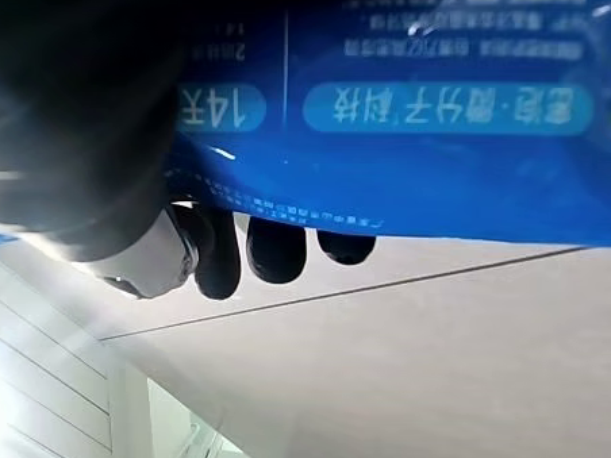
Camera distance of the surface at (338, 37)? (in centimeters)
8.1 centimeters
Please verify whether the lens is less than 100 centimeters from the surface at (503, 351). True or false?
True
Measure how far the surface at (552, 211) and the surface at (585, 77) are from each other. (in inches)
1.0 inches
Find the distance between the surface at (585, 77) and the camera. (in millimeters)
82 millimeters
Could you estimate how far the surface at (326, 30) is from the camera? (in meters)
0.081 meters
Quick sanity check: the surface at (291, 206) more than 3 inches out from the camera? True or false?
True
